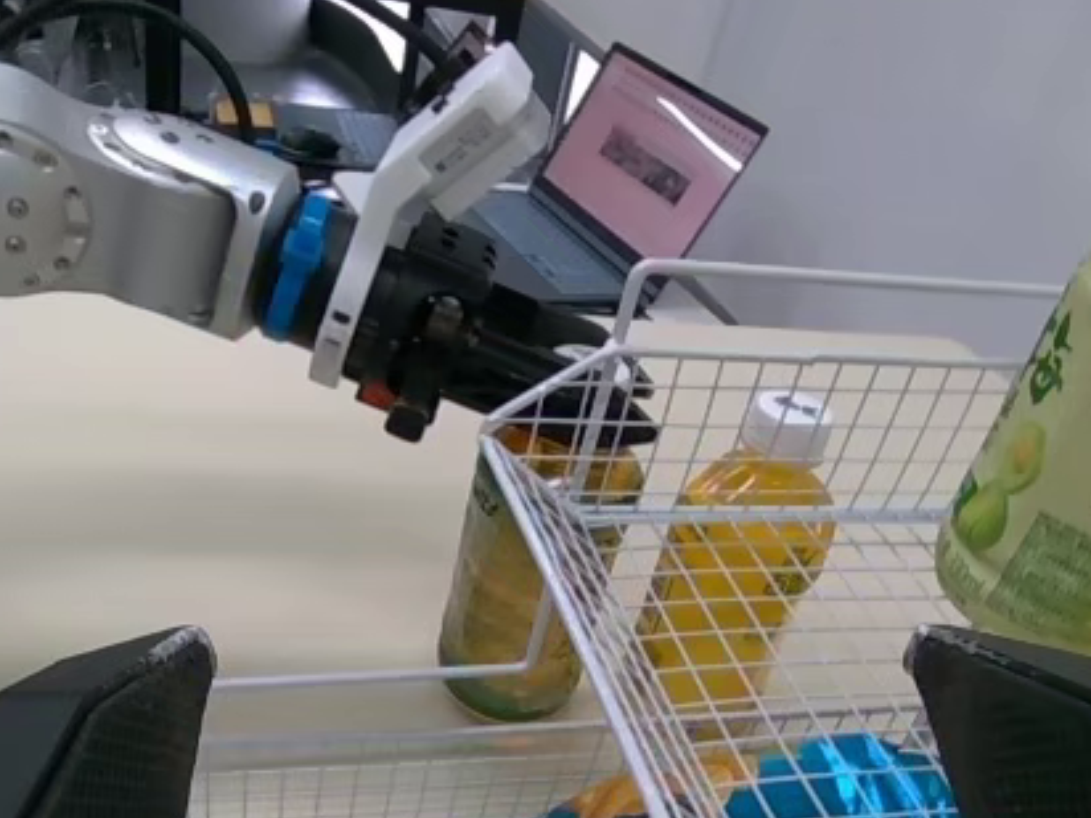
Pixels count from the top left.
- To put the yellow bottle at the white cap seen at (787,427), which way in the frame must it move? Answer with up or down.
= up
- At a 0.07 m opening, is the white cap seen at (787,427) too wide for the gripper fingers?
= No
